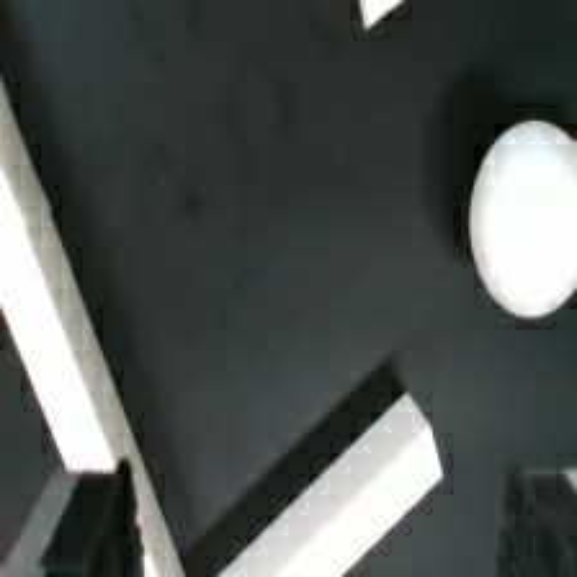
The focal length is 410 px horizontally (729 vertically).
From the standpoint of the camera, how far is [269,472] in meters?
0.251

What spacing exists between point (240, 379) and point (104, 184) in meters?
0.096

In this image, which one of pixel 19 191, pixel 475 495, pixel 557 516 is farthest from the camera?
pixel 475 495

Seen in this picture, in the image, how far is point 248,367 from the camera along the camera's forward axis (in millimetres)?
241

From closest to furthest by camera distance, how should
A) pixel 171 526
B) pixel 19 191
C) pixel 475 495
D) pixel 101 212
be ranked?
pixel 19 191 < pixel 101 212 < pixel 171 526 < pixel 475 495

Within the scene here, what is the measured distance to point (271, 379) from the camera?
0.802 feet

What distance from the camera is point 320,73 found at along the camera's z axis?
0.749 feet

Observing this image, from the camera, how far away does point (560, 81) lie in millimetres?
253

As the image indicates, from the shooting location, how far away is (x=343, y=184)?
0.238 m

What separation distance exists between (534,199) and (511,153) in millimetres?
18

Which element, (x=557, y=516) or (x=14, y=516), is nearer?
(x=557, y=516)

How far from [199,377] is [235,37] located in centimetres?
10.9

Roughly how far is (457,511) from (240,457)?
0.489 feet

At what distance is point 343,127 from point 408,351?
0.295 ft

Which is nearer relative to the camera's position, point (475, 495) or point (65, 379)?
point (65, 379)

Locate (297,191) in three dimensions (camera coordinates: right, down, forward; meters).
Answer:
(0.003, -0.030, 0.234)

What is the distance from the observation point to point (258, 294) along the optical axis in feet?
0.778

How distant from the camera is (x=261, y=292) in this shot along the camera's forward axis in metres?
0.237

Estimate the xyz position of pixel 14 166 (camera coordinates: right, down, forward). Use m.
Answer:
(-0.131, -0.031, 0.191)

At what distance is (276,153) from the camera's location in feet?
0.752

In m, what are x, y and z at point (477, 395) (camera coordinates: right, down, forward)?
(0.122, 0.041, 0.270)

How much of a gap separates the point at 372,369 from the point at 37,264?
0.602ft

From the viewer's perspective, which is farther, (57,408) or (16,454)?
(16,454)
